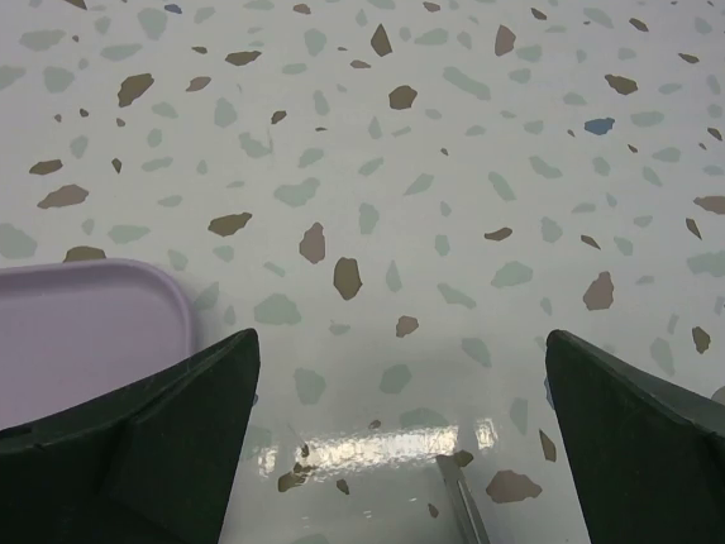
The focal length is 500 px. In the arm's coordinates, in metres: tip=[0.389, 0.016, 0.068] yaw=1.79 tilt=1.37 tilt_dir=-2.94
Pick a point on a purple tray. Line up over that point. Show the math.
Purple tray: pixel (82, 329)
Where the gripper would land: (392, 396)
Offset right in the picture ≈ -0.124 m
Offset up in the picture ≈ 0.022 m
Picture right, in the arm's axes = (cos(yaw), sin(yaw)) = (cos(1.79), sin(1.79)) = (-0.217, 0.976)
Picture up, in the arm's axes = (-sin(yaw), cos(yaw)) = (-0.976, -0.217)
Move = offset right × picture right + offset up × picture up = -0.124 × (-0.217, 0.976) + 0.022 × (-0.976, -0.217) = (0.005, -0.126) m
New position = tip + move = (0.389, 0.016) + (0.005, -0.126) = (0.394, -0.110) m
Distance to move = √(0.005² + (-0.126)²) = 0.126 m
Already lined up (within 0.02 m)? 0.126 ≥ 0.02, so no
